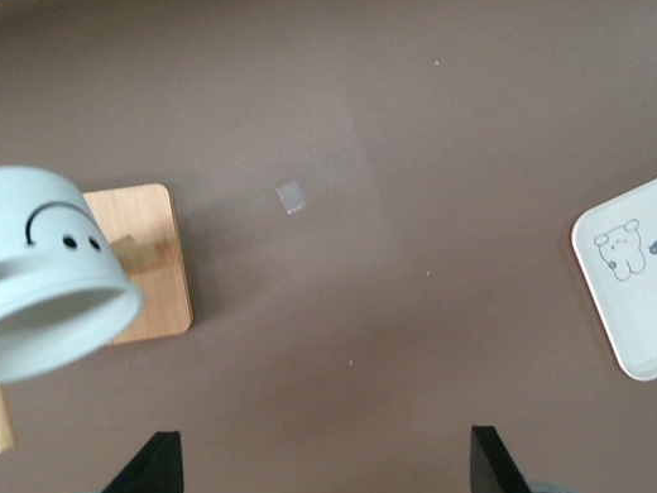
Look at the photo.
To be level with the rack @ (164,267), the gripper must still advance 35.2 cm.
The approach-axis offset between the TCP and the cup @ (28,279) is 12.1 cm.
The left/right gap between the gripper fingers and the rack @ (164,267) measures 19.6 cm to the left.
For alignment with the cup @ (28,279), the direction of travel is left.
